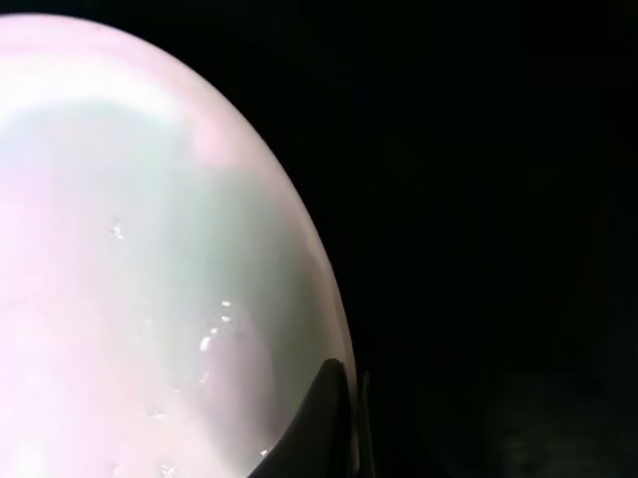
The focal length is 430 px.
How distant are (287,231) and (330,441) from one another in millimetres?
77

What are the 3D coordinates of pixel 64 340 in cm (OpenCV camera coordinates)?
(-8.0, 3.2, 14.0)

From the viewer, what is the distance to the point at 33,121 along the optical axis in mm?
140

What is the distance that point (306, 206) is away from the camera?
138 mm

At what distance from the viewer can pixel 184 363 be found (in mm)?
134

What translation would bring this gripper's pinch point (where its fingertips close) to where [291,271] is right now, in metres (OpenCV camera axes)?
(-0.014, -0.025, 0.036)

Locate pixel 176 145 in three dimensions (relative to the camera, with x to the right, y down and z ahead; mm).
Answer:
(-44, -29, 135)

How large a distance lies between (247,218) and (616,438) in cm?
12.5

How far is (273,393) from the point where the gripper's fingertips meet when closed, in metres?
0.04

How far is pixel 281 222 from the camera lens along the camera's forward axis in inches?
5.18

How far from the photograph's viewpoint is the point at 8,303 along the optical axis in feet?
0.47

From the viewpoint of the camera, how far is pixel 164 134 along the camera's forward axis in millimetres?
135

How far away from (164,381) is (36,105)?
95mm

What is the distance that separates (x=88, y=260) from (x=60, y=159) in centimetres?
3.3

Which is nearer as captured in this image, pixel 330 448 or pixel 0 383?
pixel 330 448

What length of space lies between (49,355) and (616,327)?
0.17m

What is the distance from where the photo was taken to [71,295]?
0.14 metres

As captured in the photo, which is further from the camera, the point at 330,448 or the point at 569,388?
the point at 569,388

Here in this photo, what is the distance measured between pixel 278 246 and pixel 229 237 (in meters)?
0.01

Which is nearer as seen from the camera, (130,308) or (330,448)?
(330,448)

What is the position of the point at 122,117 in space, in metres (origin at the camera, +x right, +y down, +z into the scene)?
(-0.060, -0.037, 0.136)

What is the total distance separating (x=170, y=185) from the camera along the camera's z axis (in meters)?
0.14

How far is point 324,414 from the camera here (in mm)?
69

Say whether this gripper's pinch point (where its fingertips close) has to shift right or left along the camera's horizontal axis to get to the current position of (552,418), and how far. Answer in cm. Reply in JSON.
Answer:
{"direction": "right", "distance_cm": 6.3}

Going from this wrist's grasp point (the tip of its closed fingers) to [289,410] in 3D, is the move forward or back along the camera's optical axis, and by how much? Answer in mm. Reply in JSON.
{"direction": "forward", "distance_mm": 33}
